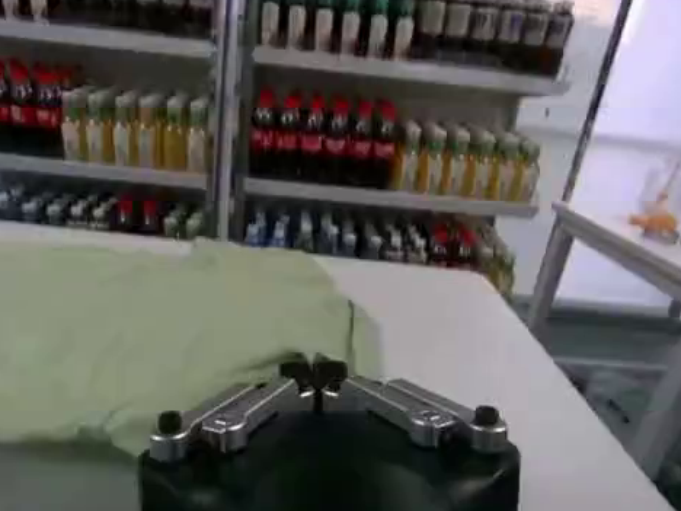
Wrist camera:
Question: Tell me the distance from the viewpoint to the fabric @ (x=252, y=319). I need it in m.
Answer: 0.54 m

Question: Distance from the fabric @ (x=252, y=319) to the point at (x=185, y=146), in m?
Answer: 1.00 m

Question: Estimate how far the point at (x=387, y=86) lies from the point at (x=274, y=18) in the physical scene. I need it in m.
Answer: 0.48 m

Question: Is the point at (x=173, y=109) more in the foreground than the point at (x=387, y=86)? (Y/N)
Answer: Y

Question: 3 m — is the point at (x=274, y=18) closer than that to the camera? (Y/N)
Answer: Y

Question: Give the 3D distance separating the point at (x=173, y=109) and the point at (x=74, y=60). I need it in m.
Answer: 0.48 m

